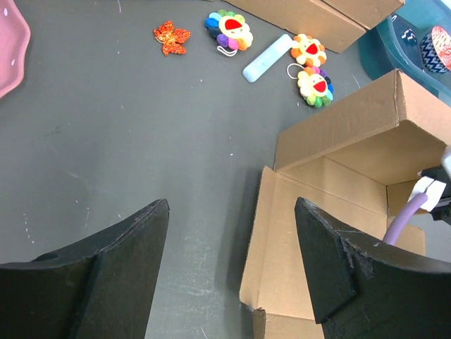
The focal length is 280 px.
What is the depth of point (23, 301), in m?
0.052
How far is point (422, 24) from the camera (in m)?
0.652
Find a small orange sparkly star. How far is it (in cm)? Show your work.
Location: (171, 38)
Opposite edges: (166, 23), (182, 54)
Size in the image = sqrt((182 - 166)^2 + (54 - 23)^2) = 35 px
True size: about 4.5 cm
Depth = focal length * true size / size in the image = 280 * 4.5 / 35 = 36.0 cm
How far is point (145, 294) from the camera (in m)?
0.113
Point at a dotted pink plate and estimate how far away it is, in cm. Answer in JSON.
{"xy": [15, 30], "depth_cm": 26.3}
